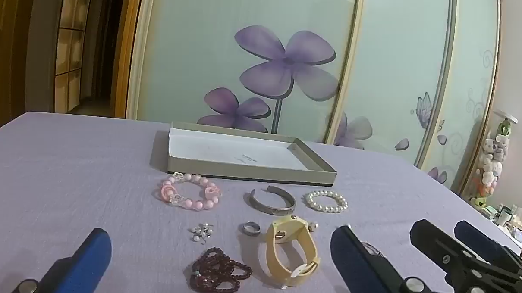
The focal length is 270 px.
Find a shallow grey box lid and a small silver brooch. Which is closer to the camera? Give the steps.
Shallow grey box lid: at (245, 176), depth ≈ 41.0 cm
Small silver brooch: at (202, 232), depth ≈ 27.6 cm
Compare the depths: 27.6 < 41.0
Closer: small silver brooch
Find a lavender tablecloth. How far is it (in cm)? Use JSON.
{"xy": [8, 204], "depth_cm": 23.2}
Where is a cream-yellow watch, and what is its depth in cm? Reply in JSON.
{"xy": [288, 255], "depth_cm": 26.5}
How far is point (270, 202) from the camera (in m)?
0.366
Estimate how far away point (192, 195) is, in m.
0.345
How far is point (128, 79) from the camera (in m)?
0.845
